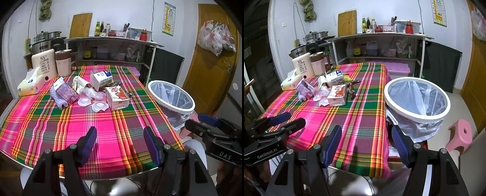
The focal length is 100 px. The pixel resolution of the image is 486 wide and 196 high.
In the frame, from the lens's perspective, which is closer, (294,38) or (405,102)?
(405,102)

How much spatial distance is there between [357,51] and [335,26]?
61.6 centimetres

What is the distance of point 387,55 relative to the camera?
1159mm

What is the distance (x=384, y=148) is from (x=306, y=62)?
59.3 cm

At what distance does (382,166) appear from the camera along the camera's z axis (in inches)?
5.71

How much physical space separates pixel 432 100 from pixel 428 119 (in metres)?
0.198

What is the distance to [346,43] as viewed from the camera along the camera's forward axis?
127.1 cm

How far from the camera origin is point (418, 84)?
37.9 centimetres

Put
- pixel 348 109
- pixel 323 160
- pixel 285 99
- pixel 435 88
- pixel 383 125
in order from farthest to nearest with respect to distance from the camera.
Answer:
pixel 285 99 → pixel 435 88 → pixel 348 109 → pixel 383 125 → pixel 323 160

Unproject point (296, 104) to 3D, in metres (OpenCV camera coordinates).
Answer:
(-0.271, 0.023, 0.318)

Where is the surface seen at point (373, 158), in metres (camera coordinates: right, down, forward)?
(0.017, 0.111, 0.154)

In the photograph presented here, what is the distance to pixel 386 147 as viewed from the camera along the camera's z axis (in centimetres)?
18.7

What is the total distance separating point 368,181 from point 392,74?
0.962 meters

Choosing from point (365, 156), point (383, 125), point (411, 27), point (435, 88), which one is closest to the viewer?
point (365, 156)

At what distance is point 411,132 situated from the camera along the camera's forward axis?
10.05 inches

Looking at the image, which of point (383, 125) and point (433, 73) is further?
point (433, 73)

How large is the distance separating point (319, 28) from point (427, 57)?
1749 mm

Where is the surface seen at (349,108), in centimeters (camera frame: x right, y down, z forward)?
(-4.3, 2.9, 27.4)

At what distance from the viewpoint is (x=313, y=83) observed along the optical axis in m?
0.448

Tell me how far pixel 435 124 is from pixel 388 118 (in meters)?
0.146

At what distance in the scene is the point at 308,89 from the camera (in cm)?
31.9

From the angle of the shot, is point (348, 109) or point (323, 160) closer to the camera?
point (323, 160)

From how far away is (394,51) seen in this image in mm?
1112
